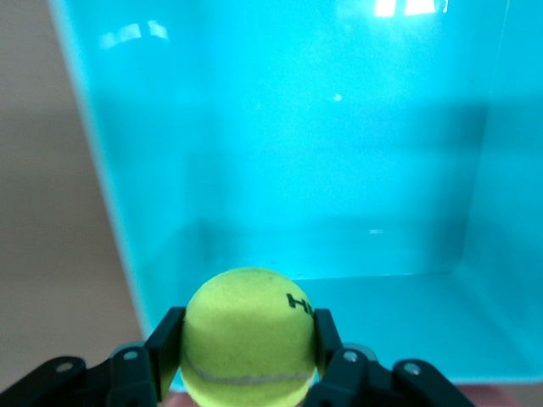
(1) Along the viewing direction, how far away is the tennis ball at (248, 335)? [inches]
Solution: 4.8
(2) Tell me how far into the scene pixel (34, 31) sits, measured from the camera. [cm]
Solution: 22.0
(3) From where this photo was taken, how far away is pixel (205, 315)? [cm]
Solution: 13.0
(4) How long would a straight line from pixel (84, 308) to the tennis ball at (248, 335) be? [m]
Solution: 0.262
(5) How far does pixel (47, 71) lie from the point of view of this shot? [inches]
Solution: 9.1
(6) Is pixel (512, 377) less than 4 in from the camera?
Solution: Nope.
